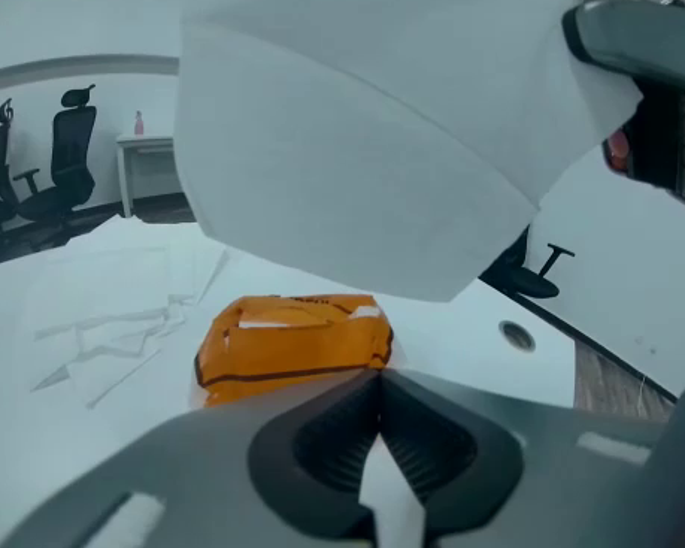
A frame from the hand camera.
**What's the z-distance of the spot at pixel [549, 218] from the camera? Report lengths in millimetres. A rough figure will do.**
roughly 1310 mm

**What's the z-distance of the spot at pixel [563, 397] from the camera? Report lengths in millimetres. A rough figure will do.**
roughly 164 mm

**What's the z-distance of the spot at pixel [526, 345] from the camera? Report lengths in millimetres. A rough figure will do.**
roughly 236 mm

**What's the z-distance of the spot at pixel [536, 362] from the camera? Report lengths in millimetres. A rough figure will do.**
roughly 212 mm

